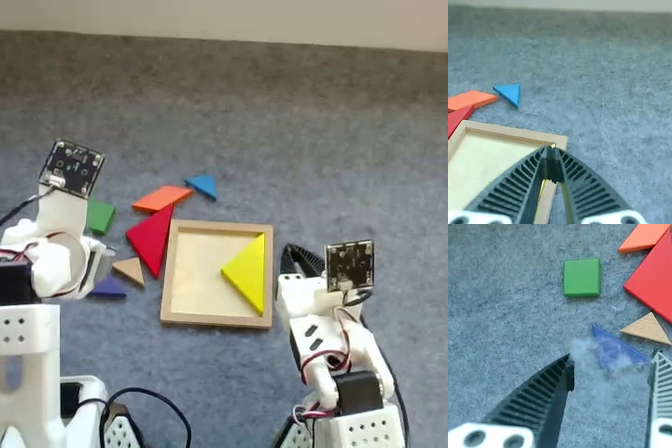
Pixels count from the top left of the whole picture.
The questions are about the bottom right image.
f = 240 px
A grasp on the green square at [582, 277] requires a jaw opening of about 3.6 cm.
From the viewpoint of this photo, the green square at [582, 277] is 22.4 cm away.
